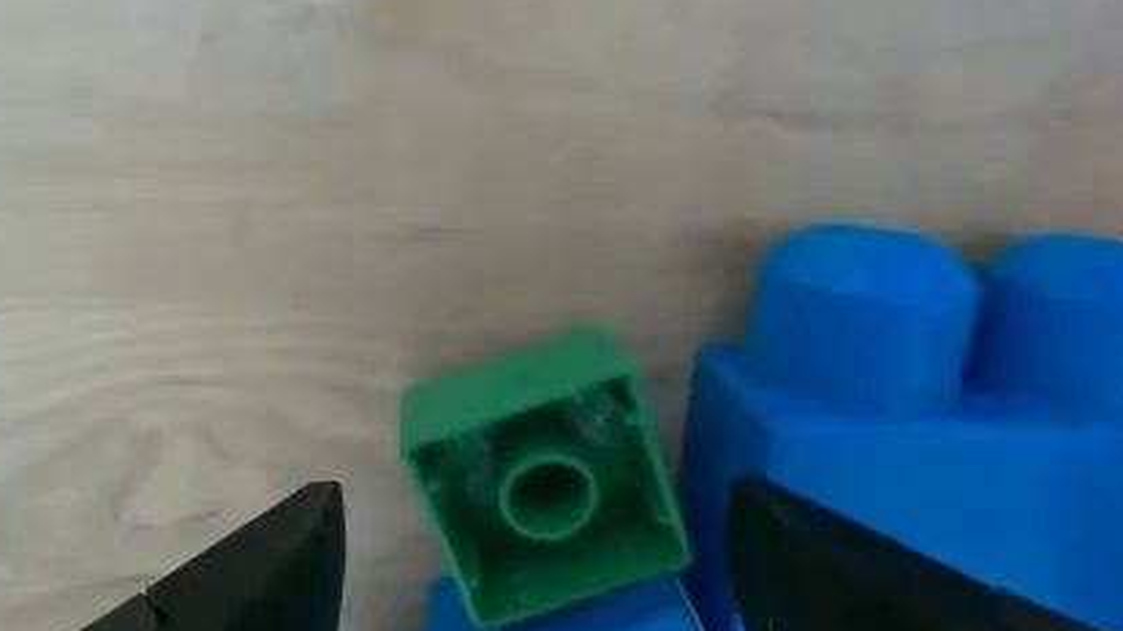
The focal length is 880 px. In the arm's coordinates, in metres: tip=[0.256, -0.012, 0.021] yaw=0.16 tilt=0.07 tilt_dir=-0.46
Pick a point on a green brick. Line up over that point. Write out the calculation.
Green brick: at (542, 480)
Going straight down, the gripper lands at: (528, 506)
Offset right in the picture ≈ 0.003 m
Offset up in the picture ≈ 0.001 m
Picture right, in the arm's axes = (cos(yaw), sin(yaw)) = (cos(0.16), sin(0.16)) = (0.987, 0.159)
Picture up, in the arm's axes = (-sin(yaw), cos(yaw)) = (-0.159, 0.987)
Move = offset right × picture right + offset up × picture up = 0.003 × (0.987, 0.159) + 0.001 × (-0.159, 0.987) = (0.003, 0.001) m
Target = tip + move = (0.256, -0.012) + (0.003, 0.001) = (0.259, -0.011) m
Length of the move = √(0.003² + 0.001²) = 0.003 m
Lined up already (within 0.02 m)? 0.003 < 0.02, so yes
